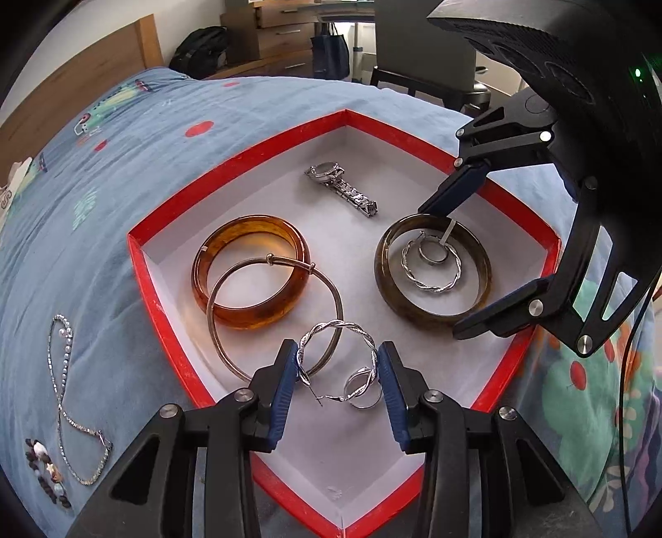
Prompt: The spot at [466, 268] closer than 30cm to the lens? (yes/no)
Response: yes

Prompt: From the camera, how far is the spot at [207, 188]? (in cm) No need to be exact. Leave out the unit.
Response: 15

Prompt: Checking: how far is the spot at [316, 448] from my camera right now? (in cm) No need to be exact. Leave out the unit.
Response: 10

